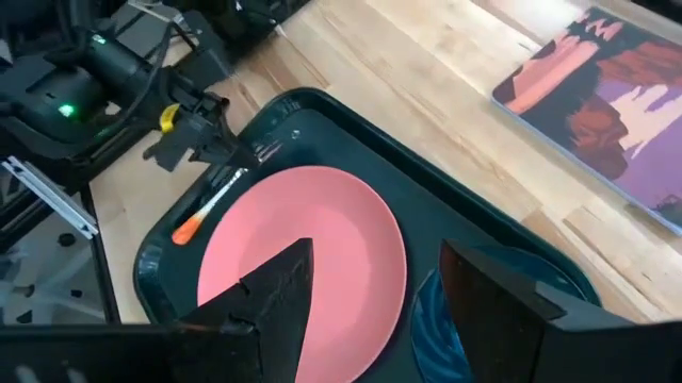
- Which of the cup located at (433,318) and the orange handle located at (192,223) is at the front, depth-wise?
- Pretty sure it's the cup.
- Say which is nearer to the lens: the surface at (441,77) or the surface at (265,339).
- The surface at (265,339), I think.
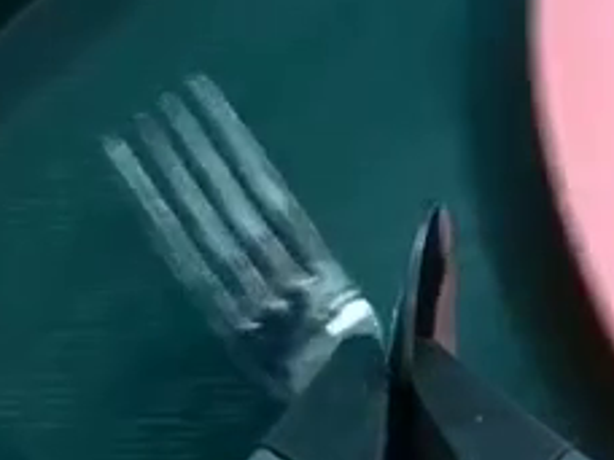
- Which of the surface at (418,407) and the tines located at (214,224) is at the front, depth-wise?
- Pretty sure it's the surface at (418,407).
- Say which is nearer to the lens: the surface at (297,410) or the surface at (68,232).
- The surface at (297,410), I think.
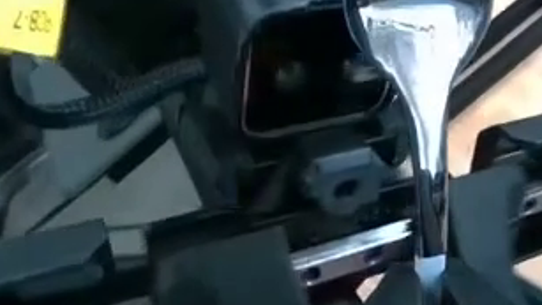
- Which of the surface at (78,150) and the fork located at (421,37) is at the front, depth-wise?
- Pretty sure it's the fork located at (421,37).
- Say which is nearer to the lens: the surface at (69,251) or the surface at (525,249).
- The surface at (69,251), I think.
